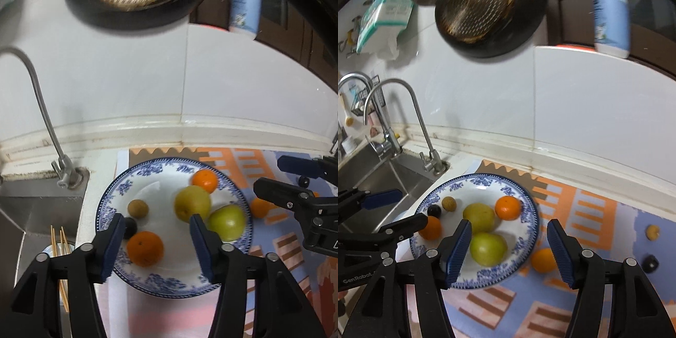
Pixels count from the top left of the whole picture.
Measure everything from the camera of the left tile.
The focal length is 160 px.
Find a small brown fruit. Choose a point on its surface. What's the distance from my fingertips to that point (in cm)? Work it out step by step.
Where the fingertips would meet: pixel (156, 218), depth ≈ 13.1 cm
Small brown fruit: pixel (137, 207), depth ≈ 20.2 cm
Forward = object depth - fingertip depth = 20.2 - 13.1 = 7.1 cm
Right of the fingertips ≈ -2.5 cm
Down from the fingertips ≈ 0.6 cm
Straight-line distance = √(forward² + right² + down²) = √(7.1² + (-2.5)² + 0.6²) = 7.6 cm
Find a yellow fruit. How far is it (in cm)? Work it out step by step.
Position in the image: (192, 202)
Opposite edges: (173, 207), (211, 199)
Span in the image = √((211 - 173)² + (207 - 199)²) = 39 px
Physical span ≈ 4.7 cm
Distance from the camera = focal length × physical span / span in the image = 160 × 4.7 / 39 = 19.3 cm
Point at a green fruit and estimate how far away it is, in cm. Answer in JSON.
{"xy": [227, 224], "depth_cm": 16.2}
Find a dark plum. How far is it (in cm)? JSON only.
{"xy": [130, 228], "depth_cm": 18.4}
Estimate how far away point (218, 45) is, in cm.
19.2
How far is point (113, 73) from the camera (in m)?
0.226
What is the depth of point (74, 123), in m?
0.288
